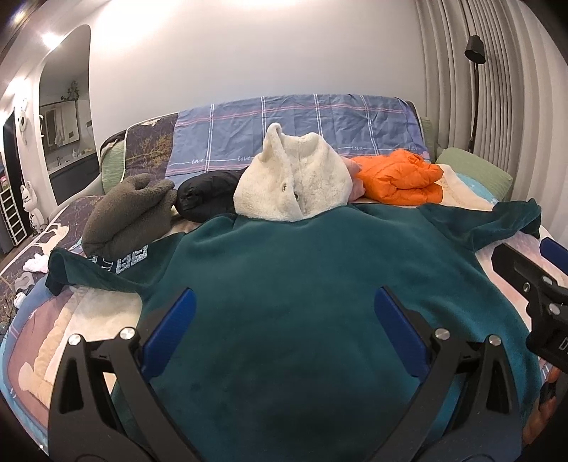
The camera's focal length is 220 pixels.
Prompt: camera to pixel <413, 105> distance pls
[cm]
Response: 110.7 centimeters.

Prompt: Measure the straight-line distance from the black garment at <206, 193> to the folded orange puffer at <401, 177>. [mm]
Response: 452 millimeters.

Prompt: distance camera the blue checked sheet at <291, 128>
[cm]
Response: 111.0 centimeters.

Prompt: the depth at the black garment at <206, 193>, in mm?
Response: 447 millimeters.

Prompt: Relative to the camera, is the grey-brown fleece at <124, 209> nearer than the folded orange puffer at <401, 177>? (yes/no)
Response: Yes.

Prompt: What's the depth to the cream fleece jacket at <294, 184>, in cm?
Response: 42.5 centimeters.

